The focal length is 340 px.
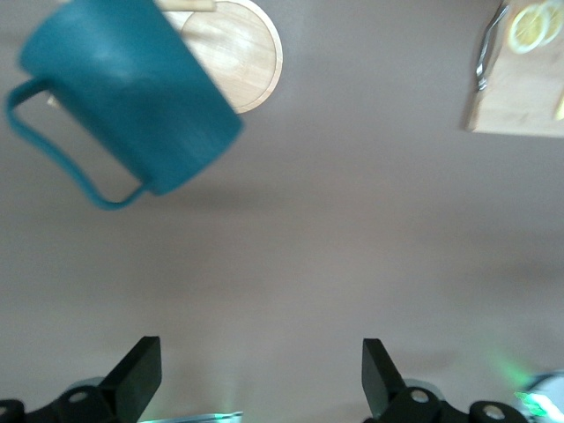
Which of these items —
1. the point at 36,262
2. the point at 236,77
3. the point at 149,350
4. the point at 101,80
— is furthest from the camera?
the point at 36,262

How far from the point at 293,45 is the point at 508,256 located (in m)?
0.617

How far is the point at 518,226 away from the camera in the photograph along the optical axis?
685 millimetres

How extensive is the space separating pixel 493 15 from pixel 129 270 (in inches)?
25.59

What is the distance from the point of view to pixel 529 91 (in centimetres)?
54.0

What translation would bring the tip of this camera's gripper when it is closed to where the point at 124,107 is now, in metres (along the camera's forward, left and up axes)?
(0.070, 0.100, 0.137)

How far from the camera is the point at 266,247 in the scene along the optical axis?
21.61 inches

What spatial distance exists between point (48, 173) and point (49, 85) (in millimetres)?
232

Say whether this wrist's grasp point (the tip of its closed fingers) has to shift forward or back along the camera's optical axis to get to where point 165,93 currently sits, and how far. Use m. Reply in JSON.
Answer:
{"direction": "forward", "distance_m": 0.073}

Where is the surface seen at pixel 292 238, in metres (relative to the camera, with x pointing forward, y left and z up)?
(0.555, -0.012, -0.037)

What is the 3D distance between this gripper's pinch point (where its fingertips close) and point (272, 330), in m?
0.483

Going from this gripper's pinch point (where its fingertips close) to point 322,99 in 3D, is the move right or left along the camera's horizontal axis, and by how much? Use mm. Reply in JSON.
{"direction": "right", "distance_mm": 62}

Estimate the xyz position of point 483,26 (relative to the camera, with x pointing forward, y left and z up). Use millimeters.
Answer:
(495, -290, 275)

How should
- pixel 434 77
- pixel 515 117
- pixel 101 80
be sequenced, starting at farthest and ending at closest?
pixel 515 117, pixel 434 77, pixel 101 80

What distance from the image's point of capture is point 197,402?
0.647 meters

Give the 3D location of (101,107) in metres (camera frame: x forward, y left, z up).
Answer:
(0.233, 0.126, 0.074)

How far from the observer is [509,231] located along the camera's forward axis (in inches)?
26.89

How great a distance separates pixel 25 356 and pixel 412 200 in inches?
26.14

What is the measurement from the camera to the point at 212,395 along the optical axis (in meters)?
0.649

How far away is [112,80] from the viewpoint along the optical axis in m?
0.225

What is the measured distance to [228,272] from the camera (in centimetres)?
54.9

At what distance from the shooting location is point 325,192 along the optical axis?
0.536m

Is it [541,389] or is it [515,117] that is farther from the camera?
[541,389]

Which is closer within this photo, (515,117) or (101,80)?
(101,80)

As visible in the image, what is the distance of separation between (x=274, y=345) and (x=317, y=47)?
0.506 meters

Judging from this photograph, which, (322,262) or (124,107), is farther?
(322,262)

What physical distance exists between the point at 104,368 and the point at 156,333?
0.347 ft
